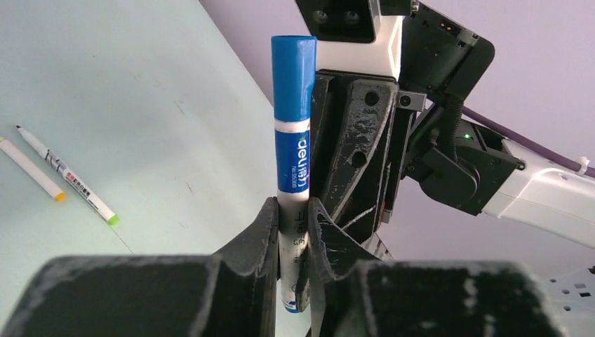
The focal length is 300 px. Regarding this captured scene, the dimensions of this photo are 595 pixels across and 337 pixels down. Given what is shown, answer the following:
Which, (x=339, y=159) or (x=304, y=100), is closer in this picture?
(x=304, y=100)

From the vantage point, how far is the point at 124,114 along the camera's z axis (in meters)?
0.392

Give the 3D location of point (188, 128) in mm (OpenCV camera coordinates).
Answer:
(-171, -63, 462)

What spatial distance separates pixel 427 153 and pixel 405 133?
2.17 inches

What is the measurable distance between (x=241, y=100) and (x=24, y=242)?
1.373 feet

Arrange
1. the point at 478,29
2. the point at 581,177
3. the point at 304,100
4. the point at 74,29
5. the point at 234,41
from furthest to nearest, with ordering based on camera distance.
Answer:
the point at 234,41 → the point at 478,29 → the point at 74,29 → the point at 581,177 → the point at 304,100

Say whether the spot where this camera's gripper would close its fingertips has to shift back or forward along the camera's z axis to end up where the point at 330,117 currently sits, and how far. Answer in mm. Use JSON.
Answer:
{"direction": "forward", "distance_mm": 25}

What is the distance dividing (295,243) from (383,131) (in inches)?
3.00

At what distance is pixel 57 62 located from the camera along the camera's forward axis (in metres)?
0.358

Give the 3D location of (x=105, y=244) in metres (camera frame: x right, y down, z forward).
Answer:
(-0.197, 0.077, 0.303)

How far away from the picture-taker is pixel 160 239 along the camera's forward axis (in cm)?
34.7

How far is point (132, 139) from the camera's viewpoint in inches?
15.07

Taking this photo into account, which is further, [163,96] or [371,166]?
[163,96]

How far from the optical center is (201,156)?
0.453 metres

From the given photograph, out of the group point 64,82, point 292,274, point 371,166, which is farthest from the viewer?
point 64,82

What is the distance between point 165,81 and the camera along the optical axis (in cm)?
47.5

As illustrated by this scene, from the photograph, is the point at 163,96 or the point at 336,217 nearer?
the point at 336,217

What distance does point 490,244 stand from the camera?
63.7 cm

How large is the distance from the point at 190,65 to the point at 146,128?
184mm

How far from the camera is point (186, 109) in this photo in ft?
1.572

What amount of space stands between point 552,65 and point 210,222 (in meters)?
0.606

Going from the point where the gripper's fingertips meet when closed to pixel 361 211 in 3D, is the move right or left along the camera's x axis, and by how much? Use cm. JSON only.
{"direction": "right", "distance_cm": 4.0}

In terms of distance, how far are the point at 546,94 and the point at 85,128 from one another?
70.2 cm

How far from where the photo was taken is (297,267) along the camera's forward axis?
0.478 ft

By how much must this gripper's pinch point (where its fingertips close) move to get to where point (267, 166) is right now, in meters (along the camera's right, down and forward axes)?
(-0.057, -0.024, 0.412)

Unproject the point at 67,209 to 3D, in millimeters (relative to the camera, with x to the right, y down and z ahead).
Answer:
(-229, 40, 293)

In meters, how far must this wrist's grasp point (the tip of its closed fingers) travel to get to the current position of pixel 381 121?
0.063
